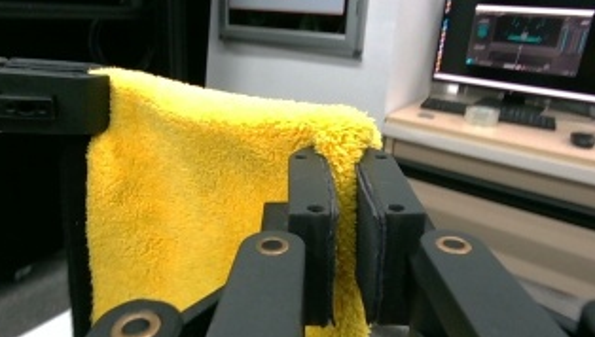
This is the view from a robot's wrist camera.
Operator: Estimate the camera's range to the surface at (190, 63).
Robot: 1.41m
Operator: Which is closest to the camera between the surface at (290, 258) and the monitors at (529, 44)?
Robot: the surface at (290, 258)
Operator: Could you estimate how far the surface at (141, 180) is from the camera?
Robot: 0.17m
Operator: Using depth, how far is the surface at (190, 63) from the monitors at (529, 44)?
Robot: 1.17m
